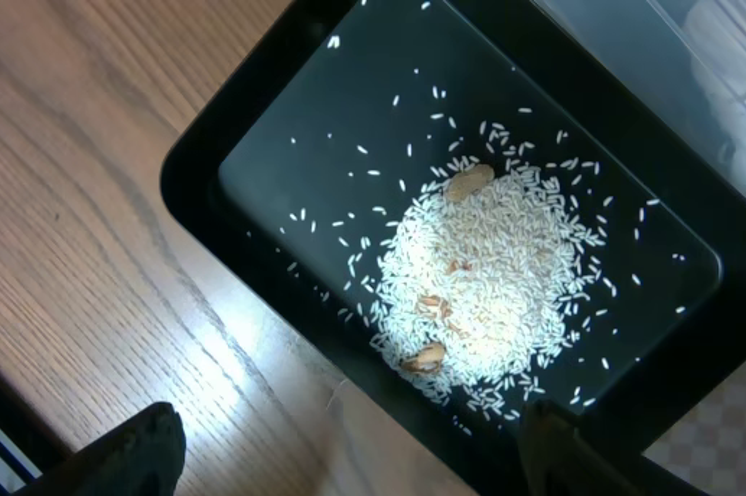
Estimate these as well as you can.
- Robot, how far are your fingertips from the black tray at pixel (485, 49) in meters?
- ~0.223 metres
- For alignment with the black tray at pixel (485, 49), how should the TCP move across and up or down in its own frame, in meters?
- right by 0.074 metres; up by 0.064 metres
